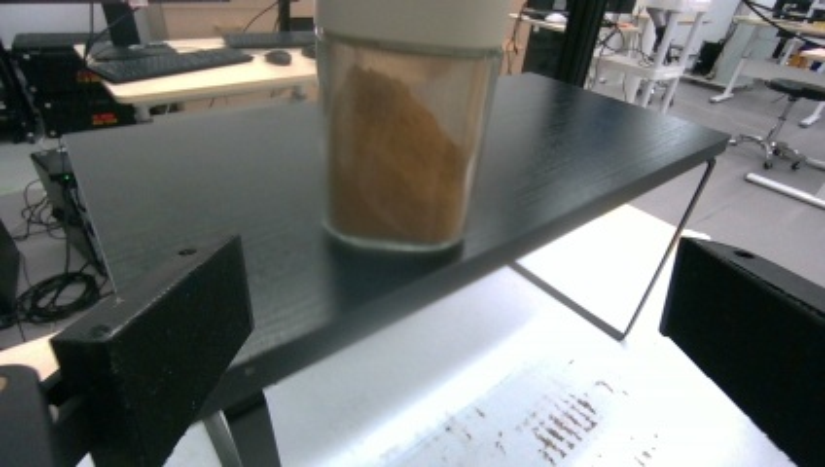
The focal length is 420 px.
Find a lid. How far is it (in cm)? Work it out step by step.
Position in the image: (454, 24)
Edge pixels: (316, 24), (504, 24)
Apparent span = 504 − 316 = 188 px
True span ≈ 5.5 cm
Depth = focal length × true span / apparent span = 420 × 5.5 / 188 = 12.3 cm
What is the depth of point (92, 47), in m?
1.25
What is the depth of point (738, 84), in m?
4.39
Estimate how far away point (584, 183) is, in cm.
22.9
